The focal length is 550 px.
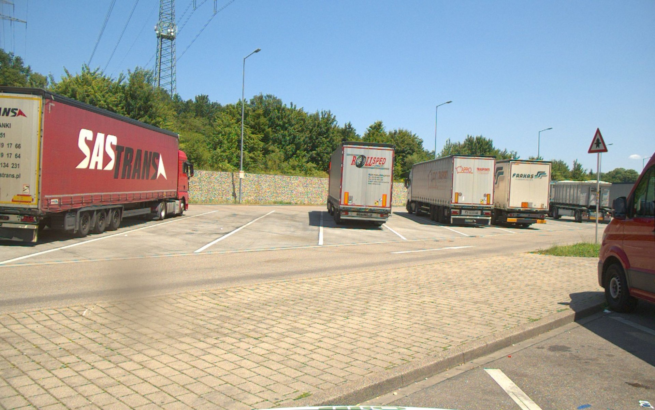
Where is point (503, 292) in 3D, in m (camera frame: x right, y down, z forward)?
(2.69, 1.37, 8.67)

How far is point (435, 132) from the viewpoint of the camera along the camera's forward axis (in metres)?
69.2

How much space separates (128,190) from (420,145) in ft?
189

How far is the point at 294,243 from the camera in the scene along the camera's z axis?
1924 cm

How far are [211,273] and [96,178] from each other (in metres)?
9.29

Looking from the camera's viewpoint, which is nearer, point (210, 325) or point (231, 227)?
point (210, 325)

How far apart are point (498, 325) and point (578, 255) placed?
949 cm

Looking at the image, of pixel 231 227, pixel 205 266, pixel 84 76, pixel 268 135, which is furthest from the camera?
pixel 268 135

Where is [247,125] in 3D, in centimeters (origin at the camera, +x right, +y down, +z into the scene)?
(-849, -717, 5483)

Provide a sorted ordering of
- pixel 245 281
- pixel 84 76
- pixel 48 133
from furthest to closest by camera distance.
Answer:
pixel 84 76 > pixel 48 133 > pixel 245 281

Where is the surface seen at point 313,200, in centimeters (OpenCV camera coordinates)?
(-191, -15, 5493)

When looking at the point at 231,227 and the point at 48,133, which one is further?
the point at 231,227

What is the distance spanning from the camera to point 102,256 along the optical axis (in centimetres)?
1380

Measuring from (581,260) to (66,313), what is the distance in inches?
461

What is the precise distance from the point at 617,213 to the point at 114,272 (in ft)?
29.6

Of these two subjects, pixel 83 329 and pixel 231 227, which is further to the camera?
pixel 231 227

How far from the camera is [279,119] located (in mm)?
57392

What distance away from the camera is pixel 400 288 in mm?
8889

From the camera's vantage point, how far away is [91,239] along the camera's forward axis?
1713 cm

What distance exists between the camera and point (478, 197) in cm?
3212

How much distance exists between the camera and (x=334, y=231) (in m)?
24.6

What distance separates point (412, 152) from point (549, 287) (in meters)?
63.2

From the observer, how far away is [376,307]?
7.23 metres
